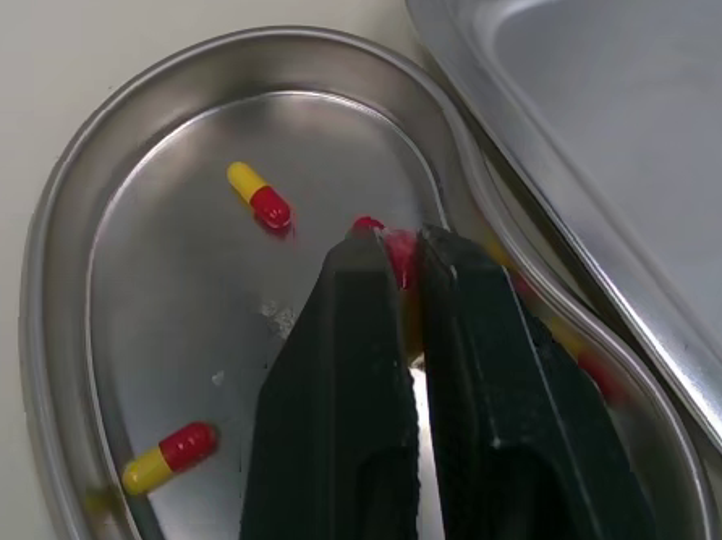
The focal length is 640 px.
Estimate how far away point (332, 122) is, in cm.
17.4
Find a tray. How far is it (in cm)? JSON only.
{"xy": [717, 126], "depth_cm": 18.5}
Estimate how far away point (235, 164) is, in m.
0.17
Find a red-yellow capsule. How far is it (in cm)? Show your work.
Position in the image: (253, 188)
Opposite edges: (229, 167), (287, 225)
Size in pixels = √((287 - 229)² + (225 - 167)²) = 82 px
Actual size ≈ 2.2 cm
Depth = focal length × actual size / size in pixels = 640 × 2.2 / 82 = 17.2 cm
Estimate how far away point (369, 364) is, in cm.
6.4
